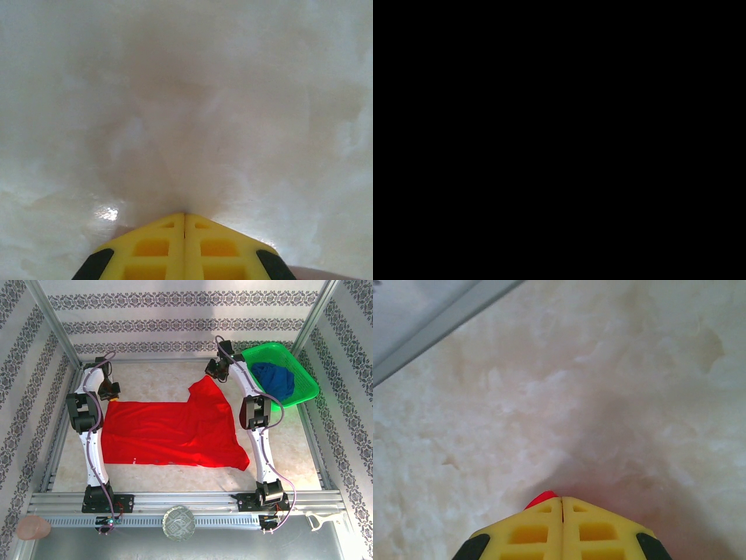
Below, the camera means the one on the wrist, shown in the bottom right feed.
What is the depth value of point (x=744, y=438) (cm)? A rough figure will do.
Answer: About 10 centimeters
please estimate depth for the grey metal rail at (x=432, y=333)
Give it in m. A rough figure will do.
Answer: About 0.23 meters
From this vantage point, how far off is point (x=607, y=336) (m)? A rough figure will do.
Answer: About 0.13 meters
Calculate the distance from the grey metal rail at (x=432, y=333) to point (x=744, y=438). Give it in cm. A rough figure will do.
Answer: About 26 centimeters
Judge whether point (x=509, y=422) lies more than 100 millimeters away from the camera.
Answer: Yes
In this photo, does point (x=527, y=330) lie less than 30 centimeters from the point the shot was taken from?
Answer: Yes
